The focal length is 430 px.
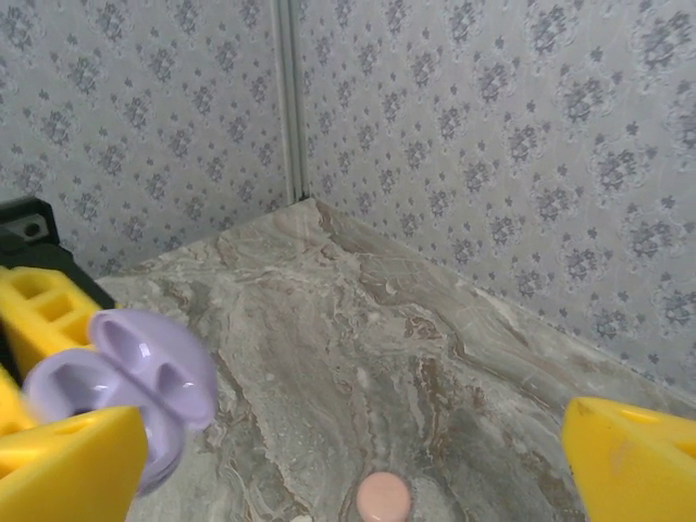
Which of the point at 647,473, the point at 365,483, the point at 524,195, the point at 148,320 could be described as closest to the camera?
the point at 647,473

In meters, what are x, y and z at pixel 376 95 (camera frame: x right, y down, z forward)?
(0.046, -0.277, 0.706)

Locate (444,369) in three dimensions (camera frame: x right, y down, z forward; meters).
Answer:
(0.119, 0.135, 0.533)

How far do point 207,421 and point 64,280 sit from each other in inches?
3.06

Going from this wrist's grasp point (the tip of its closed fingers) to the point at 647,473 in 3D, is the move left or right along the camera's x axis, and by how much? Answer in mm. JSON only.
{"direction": "right", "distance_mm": 48}

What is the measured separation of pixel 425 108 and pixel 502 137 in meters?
0.135

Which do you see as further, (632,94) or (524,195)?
(524,195)

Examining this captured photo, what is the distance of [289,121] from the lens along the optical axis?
2.879ft

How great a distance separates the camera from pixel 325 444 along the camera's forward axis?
449 mm

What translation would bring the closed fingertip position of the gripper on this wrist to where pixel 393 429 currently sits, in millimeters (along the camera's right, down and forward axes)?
(47, 148, 370)

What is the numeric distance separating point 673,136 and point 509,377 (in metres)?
0.316

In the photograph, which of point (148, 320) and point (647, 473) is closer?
point (647, 473)

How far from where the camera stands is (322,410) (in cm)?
48.4

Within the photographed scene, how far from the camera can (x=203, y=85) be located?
742mm

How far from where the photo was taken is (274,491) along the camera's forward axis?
1.341 ft

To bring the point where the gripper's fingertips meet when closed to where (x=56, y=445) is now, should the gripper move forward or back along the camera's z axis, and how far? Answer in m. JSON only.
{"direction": "back", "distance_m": 0.021}

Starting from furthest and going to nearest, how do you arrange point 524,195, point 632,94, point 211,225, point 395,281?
1. point 211,225
2. point 395,281
3. point 524,195
4. point 632,94

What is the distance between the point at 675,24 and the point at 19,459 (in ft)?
1.805

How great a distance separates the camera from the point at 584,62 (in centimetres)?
46.2

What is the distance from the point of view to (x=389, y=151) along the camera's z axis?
730mm

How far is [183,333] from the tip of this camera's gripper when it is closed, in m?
0.066

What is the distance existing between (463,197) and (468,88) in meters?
0.157

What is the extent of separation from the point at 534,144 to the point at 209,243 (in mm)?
561

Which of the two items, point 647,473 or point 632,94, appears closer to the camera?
point 647,473

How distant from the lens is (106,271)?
2.504 ft

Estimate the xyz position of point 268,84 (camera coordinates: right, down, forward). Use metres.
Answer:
(-0.159, -0.346, 0.825)

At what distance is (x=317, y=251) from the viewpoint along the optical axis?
2.473 feet
